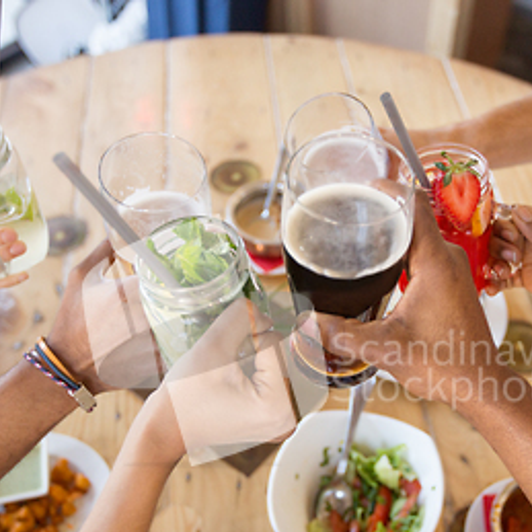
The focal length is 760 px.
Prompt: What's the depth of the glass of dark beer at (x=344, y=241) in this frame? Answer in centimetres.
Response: Depth: 48.8 centimetres.

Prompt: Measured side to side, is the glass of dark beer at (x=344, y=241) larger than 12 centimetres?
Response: no

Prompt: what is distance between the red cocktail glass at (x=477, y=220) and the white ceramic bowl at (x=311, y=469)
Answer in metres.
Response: Around 0.248 metres.

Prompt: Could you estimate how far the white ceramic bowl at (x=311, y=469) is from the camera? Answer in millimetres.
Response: Approximately 642 millimetres.

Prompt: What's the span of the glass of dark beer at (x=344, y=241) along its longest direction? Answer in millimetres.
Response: Around 171 millimetres, longest side.

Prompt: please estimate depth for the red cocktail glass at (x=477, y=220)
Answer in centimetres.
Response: Around 60.6 centimetres.

